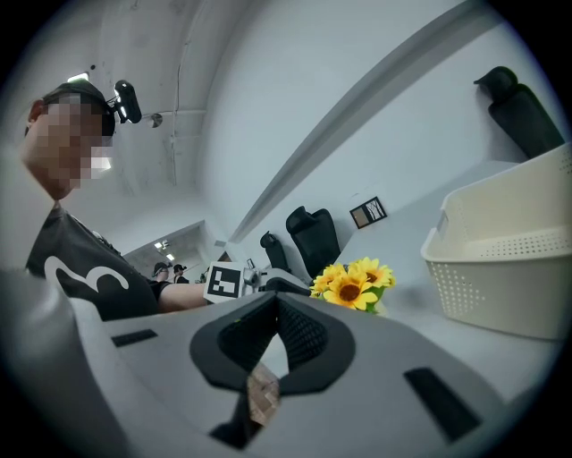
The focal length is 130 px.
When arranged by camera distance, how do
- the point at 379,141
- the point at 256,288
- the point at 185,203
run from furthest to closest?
the point at 185,203 → the point at 379,141 → the point at 256,288

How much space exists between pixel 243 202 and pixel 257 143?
0.71 m

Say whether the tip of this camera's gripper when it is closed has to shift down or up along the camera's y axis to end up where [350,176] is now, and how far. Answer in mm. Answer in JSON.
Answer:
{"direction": "up", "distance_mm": 394}

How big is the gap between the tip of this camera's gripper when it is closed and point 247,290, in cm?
14.4

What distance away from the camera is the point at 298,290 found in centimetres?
26.1

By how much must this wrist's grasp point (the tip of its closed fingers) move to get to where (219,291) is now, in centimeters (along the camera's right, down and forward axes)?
(-9.2, 4.8, 8.5)

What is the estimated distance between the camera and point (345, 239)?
3.384 feet

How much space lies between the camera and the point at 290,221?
1144mm

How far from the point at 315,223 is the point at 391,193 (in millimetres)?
544

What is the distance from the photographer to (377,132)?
1.960ft

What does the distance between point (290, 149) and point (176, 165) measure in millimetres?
2203

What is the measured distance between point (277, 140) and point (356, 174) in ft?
2.06

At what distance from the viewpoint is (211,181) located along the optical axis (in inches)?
76.80

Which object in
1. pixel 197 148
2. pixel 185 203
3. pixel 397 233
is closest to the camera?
pixel 397 233

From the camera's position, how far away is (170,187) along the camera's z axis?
2203 mm

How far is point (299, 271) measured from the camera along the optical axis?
159.9cm

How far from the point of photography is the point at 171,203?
212.6 centimetres

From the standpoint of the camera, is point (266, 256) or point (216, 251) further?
point (216, 251)

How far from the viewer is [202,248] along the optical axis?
4610 mm

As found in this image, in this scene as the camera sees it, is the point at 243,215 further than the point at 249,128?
Yes

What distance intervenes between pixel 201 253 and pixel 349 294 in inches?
223.31

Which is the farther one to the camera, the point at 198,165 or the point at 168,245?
the point at 168,245

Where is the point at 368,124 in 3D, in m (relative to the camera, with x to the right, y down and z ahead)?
(0.513, -0.607, 0.607)

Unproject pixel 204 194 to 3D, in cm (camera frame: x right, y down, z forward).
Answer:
(-150.4, -63.1, 237.3)

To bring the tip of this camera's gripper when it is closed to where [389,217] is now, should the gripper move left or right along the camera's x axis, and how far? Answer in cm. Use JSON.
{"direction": "right", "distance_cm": 66.6}

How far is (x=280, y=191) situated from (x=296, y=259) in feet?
2.60

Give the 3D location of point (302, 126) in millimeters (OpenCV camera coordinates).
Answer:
(134, -659, 763)
